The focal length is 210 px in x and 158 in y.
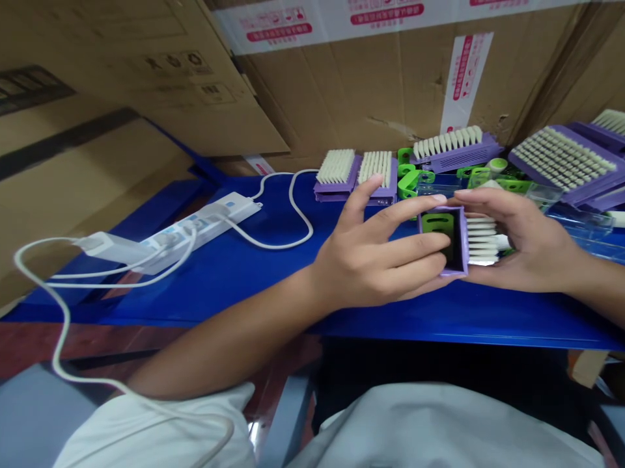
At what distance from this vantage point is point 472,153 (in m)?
0.270

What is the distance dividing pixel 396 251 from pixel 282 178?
438mm

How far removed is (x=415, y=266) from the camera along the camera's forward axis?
0.122 metres

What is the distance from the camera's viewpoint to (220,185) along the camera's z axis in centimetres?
55.1

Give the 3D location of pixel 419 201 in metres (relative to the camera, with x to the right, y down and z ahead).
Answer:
(0.071, -0.029, 0.126)

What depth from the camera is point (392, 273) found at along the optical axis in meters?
0.121

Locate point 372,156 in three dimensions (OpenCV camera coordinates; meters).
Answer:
(0.104, -0.180, 0.348)

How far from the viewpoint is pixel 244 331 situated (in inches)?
8.37

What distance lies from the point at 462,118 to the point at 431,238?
1.126 ft

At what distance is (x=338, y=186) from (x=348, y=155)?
8.8 centimetres

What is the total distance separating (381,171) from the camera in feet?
1.048

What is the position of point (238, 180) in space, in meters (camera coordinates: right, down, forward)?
(-0.151, -0.160, 0.538)

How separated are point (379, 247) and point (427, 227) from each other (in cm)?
6.6

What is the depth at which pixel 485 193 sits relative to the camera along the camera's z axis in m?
0.108

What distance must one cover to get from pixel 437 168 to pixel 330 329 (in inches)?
13.94

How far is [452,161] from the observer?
0.294 meters

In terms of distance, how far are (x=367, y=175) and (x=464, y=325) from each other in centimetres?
29.4

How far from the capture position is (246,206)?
1.397 feet
